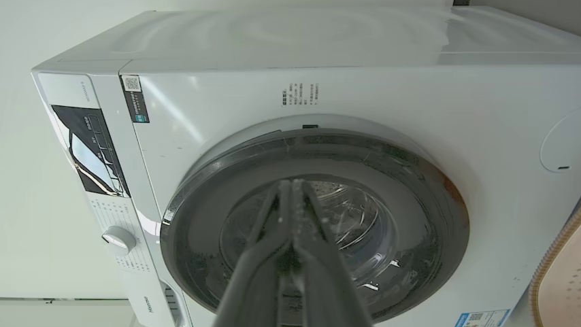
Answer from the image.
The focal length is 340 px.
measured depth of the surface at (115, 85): 43.5 centimeters
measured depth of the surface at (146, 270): 63.6 centimeters
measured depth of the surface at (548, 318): 49.6 centimeters
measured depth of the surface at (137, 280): 65.4 centimeters
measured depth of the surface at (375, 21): 71.7 centimeters
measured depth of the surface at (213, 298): 61.4 centimeters
